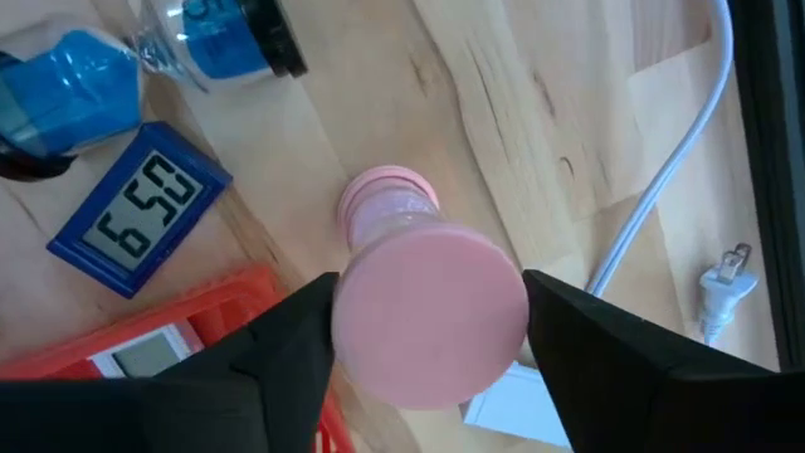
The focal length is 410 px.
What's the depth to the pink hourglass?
Close to 86 millimeters.
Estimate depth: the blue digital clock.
It's 156 millimeters away.
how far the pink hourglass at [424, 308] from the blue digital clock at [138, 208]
I'd say 128 millimeters.
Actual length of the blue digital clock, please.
Around 64 millimeters long.
